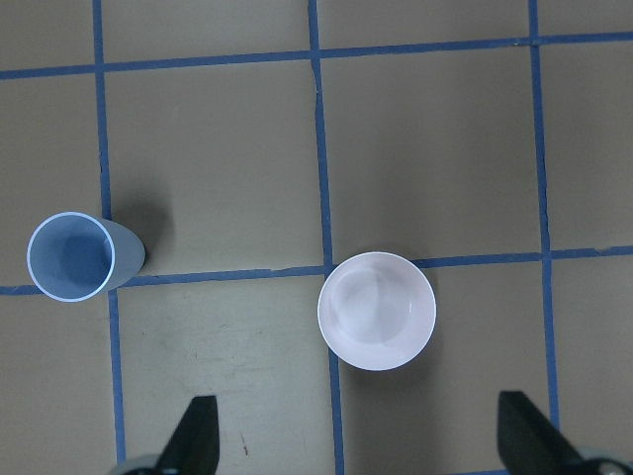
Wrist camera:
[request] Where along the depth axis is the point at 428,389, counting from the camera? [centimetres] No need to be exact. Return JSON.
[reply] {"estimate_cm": 52}
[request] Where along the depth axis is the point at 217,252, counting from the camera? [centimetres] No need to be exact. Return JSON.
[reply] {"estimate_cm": 51}
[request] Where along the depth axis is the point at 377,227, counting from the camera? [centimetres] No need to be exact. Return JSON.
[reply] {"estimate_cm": 51}
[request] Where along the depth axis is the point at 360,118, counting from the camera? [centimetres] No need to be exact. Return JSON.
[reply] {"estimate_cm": 51}
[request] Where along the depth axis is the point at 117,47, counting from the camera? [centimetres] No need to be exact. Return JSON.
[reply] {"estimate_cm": 50}
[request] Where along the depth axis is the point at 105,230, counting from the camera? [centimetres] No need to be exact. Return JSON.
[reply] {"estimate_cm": 42}
